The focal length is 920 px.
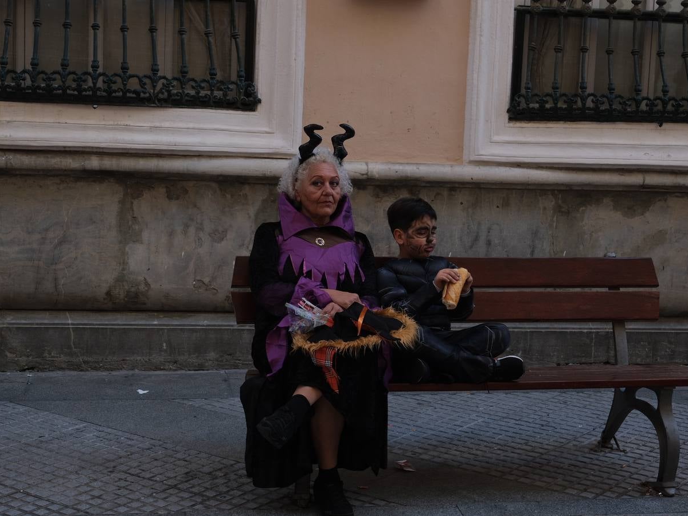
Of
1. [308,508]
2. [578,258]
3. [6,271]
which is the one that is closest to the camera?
[308,508]

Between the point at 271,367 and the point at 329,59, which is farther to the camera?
the point at 329,59

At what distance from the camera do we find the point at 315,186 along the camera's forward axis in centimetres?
401

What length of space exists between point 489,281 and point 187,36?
3.07 m

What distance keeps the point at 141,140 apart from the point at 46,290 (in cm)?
119

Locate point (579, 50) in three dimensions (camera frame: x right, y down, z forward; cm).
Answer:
(173, -152, 673)

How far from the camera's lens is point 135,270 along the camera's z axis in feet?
20.4

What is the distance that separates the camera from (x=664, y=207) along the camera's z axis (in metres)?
6.67

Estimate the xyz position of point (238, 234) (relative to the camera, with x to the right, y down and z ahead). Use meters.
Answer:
(-0.73, -0.16, 6.30)

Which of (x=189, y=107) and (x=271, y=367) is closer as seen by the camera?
(x=271, y=367)

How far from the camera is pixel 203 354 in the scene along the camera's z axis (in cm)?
616

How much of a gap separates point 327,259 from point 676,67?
412 centimetres

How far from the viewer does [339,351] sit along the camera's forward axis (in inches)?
146

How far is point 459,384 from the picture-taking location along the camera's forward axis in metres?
3.92

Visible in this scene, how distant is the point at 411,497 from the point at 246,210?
114 inches

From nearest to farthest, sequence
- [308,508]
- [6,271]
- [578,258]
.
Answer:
[308,508]
[578,258]
[6,271]

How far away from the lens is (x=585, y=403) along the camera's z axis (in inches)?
219

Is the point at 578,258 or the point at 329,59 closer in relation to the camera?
the point at 578,258

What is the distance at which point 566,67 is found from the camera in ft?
22.2

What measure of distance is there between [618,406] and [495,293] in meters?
0.84

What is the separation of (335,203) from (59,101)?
280cm

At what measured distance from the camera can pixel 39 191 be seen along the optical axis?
6074mm

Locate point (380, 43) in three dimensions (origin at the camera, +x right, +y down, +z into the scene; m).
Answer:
(0.25, -1.48, 6.32)
